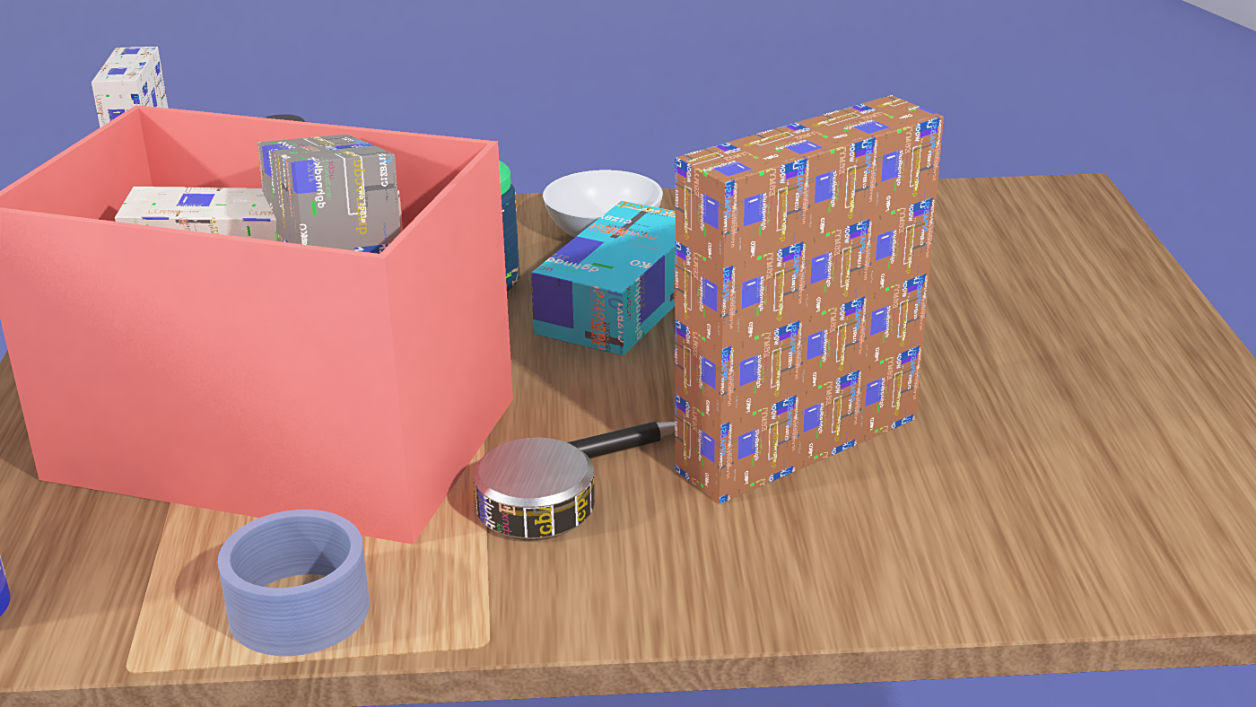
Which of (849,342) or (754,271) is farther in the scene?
(849,342)

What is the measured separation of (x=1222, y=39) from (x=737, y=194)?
4.18m

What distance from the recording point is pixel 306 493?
1089mm

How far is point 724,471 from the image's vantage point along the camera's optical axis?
1.11m

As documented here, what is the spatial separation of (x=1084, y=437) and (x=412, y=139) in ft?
1.82

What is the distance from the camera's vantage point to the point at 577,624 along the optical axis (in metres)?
1.01

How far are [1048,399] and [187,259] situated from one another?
26.20 inches

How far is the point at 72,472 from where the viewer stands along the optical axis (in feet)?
3.76

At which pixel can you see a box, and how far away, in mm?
(331,192), 1039 mm

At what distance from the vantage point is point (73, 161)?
1140 mm

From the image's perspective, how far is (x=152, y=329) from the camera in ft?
3.47

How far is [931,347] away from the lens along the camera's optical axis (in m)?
1.31

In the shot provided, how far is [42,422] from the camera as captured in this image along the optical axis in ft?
3.71

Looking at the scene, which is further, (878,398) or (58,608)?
(878,398)

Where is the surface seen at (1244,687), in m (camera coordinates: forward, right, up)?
(2.241, 0.883, -0.478)

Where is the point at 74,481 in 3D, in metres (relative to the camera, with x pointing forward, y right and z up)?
(1.150, -0.407, -0.094)

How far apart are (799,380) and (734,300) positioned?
0.10 m

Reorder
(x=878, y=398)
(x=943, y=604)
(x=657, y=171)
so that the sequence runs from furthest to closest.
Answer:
(x=657, y=171), (x=878, y=398), (x=943, y=604)
